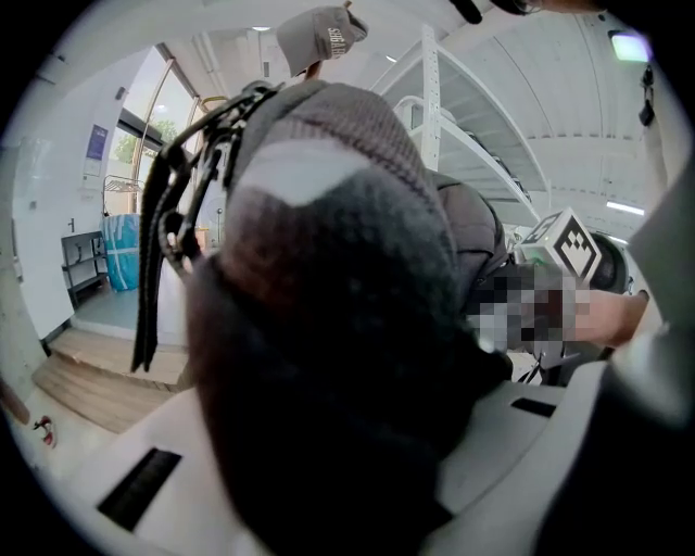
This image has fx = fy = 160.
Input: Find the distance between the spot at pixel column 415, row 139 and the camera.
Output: Approximately 0.477 m.
